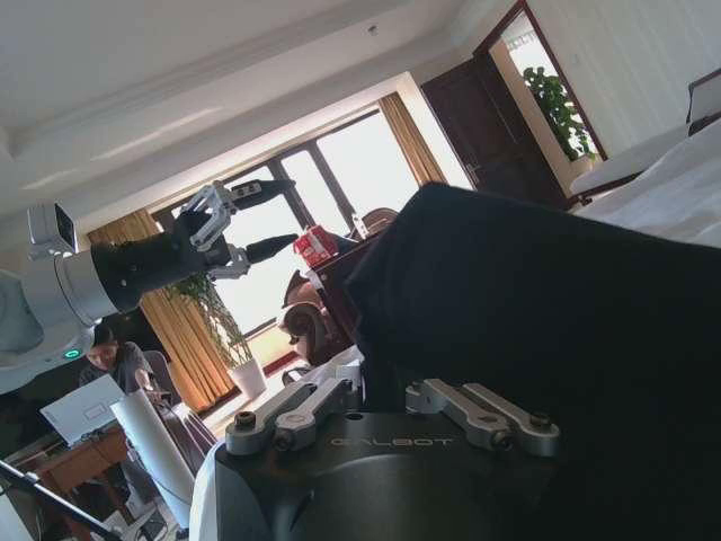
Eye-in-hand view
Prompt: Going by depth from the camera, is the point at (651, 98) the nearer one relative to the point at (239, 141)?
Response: yes

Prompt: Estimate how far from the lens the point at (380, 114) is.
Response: About 5.42 m from the camera.

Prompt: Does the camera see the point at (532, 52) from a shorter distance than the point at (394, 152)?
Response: yes

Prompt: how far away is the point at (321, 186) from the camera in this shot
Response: Its depth is about 5.25 m.

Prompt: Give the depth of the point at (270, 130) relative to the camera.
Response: The camera is 4.23 m from the point at (270, 130).

